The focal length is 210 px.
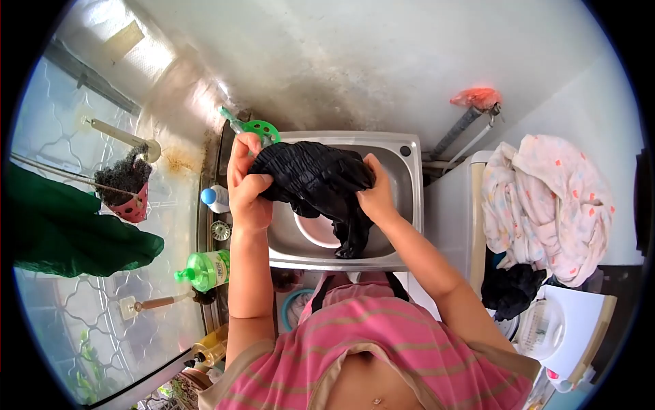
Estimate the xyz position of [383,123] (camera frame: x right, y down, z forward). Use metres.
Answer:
(0.252, -0.364, 0.905)

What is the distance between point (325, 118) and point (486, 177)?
687 mm

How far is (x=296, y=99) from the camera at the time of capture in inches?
28.41

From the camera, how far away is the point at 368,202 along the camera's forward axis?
0.333 metres

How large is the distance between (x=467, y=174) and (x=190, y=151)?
0.886 m

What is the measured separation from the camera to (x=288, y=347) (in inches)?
10.13

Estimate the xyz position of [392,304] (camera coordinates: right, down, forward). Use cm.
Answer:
(10.5, 16.8, 30.8)

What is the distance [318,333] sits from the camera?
27.3 cm

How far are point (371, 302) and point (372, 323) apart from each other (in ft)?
0.153

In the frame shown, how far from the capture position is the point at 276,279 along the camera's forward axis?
3.993 ft

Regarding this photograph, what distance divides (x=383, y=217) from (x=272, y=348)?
272 millimetres

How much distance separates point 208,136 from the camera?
0.629 meters

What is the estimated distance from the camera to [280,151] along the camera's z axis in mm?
223

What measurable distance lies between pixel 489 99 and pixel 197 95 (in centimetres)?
95.7

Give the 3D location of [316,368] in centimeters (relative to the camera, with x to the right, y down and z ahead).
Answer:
(-1.5, 20.9, 20.5)

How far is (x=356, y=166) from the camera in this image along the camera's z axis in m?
0.250

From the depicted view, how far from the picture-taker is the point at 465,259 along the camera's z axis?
1.666ft

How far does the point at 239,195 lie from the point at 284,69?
531mm
